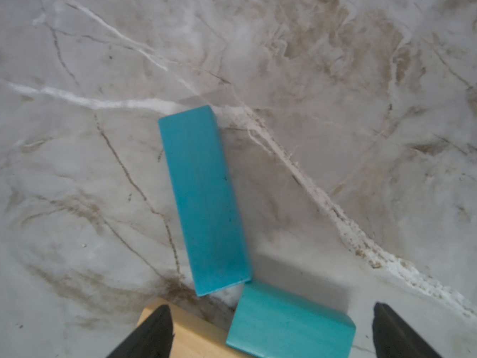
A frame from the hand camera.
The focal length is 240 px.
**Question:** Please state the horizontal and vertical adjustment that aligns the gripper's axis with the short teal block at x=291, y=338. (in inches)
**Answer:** right by 0.3 and down by 1.2

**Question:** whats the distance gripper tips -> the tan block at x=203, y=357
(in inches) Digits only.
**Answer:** 2.0

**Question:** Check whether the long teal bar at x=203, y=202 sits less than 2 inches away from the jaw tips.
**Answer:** No.

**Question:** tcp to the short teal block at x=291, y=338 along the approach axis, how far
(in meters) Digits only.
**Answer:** 0.011

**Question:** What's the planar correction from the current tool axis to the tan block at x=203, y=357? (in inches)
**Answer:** left by 1.4 and down by 1.5

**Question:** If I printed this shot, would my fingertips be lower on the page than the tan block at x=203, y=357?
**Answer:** No.

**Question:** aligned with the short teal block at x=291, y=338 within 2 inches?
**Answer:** Yes.

